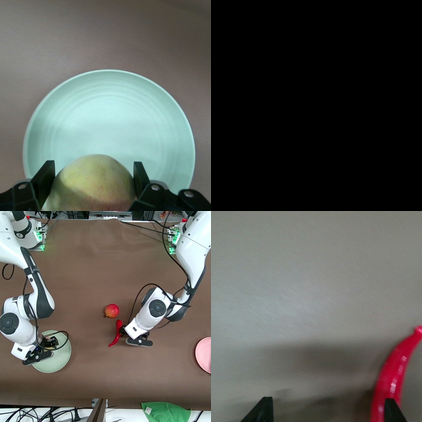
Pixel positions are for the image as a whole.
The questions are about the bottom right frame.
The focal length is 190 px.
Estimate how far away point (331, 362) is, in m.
0.183
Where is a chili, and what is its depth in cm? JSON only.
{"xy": [395, 372], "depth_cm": 17.6}
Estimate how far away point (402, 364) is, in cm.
17.9
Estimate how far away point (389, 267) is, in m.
0.199
